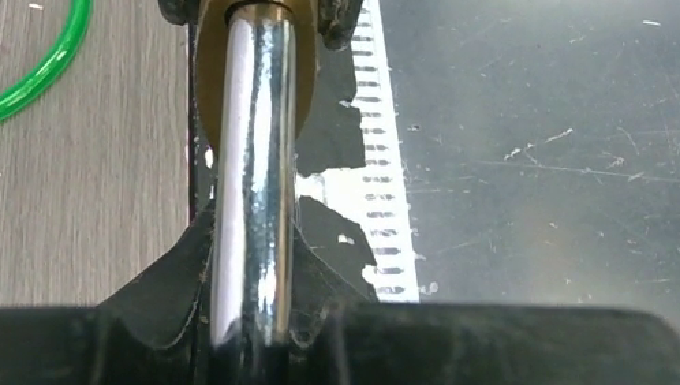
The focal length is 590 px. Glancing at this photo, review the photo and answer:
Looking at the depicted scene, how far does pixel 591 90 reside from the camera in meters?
0.431

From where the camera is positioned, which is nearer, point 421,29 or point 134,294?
point 134,294

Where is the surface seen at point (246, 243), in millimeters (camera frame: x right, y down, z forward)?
(-10, 6, 64)

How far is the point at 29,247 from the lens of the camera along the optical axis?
30.1cm

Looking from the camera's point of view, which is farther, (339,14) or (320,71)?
(320,71)

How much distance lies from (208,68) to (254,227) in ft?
0.077

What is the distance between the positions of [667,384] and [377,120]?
0.348 m

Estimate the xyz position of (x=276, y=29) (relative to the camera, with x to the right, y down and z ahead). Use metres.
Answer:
(-0.008, -0.019, 0.068)

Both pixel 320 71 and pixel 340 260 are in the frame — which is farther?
pixel 320 71

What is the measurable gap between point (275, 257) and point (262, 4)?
0.030m

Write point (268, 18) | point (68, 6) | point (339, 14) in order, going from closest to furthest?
point (268, 18) < point (339, 14) < point (68, 6)

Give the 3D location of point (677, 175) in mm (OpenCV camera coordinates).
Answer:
(223, -13, 430)

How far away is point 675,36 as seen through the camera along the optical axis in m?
0.467

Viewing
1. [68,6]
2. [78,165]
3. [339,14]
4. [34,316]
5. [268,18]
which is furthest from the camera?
[68,6]

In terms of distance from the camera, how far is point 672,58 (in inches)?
18.10

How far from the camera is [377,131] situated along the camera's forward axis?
37.7cm

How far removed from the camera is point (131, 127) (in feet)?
1.099

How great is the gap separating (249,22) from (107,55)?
31.1 centimetres

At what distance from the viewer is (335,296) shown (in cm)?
8.8

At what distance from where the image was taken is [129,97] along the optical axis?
0.339m

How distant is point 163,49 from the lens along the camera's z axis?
354 millimetres

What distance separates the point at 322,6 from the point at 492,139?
32.4 centimetres

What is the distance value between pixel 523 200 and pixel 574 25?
146mm
